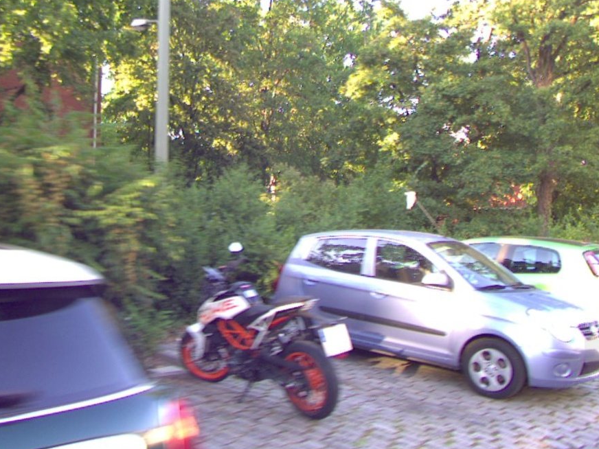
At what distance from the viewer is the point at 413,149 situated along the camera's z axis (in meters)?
17.2

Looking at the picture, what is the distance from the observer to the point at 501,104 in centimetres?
1584

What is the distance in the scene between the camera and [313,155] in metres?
35.7

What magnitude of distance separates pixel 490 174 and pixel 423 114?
1951mm

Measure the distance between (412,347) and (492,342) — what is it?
0.82 meters

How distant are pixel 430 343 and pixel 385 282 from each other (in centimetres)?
76

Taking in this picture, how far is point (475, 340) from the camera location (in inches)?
288

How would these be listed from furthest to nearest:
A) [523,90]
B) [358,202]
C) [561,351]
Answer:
[523,90]
[358,202]
[561,351]

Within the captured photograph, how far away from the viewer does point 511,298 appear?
23.0ft

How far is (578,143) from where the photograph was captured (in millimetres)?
16355

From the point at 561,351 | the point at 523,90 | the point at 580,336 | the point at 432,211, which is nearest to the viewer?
the point at 561,351

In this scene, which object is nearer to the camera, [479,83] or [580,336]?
[580,336]

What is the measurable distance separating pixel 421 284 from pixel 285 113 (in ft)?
80.0

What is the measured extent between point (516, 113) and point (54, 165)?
38.4 feet

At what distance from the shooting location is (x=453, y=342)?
286 inches

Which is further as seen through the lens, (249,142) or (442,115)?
(249,142)

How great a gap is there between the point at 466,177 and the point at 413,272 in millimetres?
7227

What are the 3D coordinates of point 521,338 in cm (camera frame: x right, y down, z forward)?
(198, 102, 685)

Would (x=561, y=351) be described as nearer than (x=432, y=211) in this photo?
Yes

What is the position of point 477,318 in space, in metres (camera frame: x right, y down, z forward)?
(1.66, 0.89, 7.09)

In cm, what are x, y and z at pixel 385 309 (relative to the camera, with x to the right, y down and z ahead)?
(88, 88, 764)

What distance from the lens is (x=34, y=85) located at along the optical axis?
6751mm

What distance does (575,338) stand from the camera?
22.6 ft
